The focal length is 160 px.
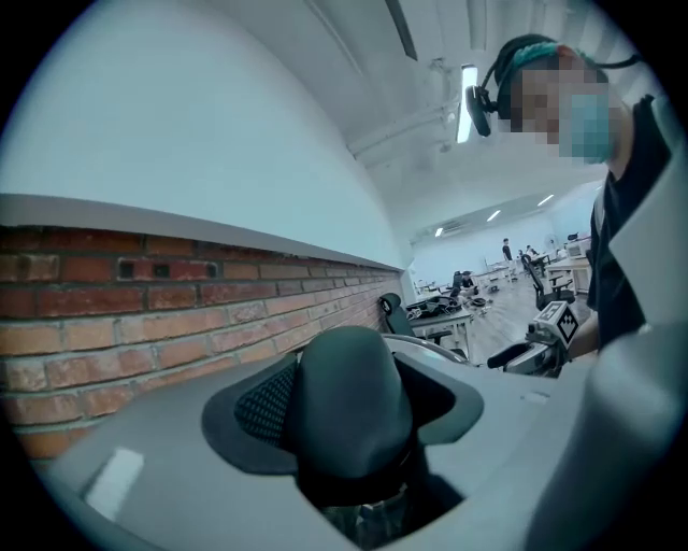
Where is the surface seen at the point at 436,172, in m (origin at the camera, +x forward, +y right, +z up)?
(2.641, 1.884, 2.045)

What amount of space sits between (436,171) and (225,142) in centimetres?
365.9

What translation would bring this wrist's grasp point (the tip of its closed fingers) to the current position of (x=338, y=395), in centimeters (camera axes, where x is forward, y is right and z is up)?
(-3.0, -1.0, -1.5)

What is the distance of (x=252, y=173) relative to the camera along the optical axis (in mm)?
337

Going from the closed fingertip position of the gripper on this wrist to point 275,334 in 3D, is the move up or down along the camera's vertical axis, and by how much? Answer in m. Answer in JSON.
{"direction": "down", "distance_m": 0.125}

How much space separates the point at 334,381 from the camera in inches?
3.39

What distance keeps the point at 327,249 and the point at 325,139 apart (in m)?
0.93

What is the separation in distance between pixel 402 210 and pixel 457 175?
1.35m

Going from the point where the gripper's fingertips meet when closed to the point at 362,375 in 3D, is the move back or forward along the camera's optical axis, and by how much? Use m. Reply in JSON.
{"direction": "back", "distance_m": 0.021}

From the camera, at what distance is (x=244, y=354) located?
352 millimetres

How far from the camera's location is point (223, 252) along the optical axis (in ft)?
1.22

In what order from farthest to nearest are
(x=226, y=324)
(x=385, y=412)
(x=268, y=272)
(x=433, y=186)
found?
(x=433, y=186) > (x=268, y=272) > (x=226, y=324) > (x=385, y=412)

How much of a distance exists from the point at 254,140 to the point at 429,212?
3.13 meters

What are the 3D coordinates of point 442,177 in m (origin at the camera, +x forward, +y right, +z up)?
(2.601, 1.965, 1.934)

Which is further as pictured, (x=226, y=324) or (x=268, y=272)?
(x=268, y=272)

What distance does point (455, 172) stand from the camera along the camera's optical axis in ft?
8.18

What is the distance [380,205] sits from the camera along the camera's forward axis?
89.37 inches

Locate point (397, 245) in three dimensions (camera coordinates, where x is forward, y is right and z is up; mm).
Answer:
(2636, 928, 497)

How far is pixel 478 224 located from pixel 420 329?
19.398 feet

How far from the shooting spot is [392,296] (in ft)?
4.64

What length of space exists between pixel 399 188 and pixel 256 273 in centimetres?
332.7

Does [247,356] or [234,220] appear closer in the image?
[234,220]

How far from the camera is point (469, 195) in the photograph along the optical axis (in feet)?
7.87

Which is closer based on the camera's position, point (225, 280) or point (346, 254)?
point (225, 280)

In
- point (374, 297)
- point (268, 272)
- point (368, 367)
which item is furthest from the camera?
point (374, 297)

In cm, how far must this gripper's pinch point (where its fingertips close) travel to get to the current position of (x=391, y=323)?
120.7

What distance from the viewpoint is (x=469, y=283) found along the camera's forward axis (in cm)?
447.3
